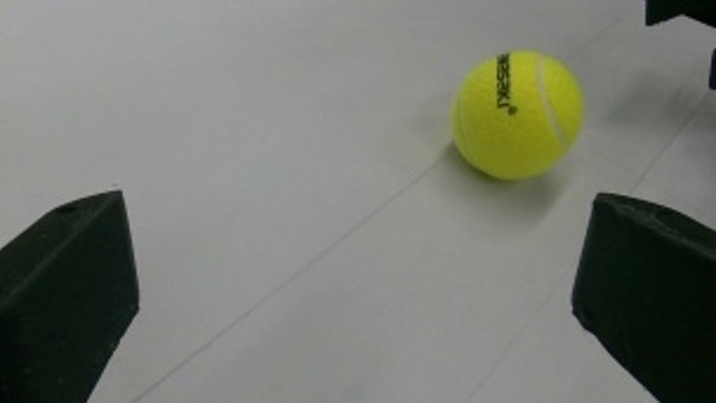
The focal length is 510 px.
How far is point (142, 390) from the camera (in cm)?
19.1
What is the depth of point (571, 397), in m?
0.21
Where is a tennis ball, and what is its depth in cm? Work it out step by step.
Pixel: (519, 100)
Edge pixels: (453, 114), (582, 114)
Span in the image = 582 - 453 = 129 px
True span: about 6.3 cm
Depth = focal length * true span / span in the image = 510 * 6.3 / 129 = 24.9 cm
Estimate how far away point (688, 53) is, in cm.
42.4
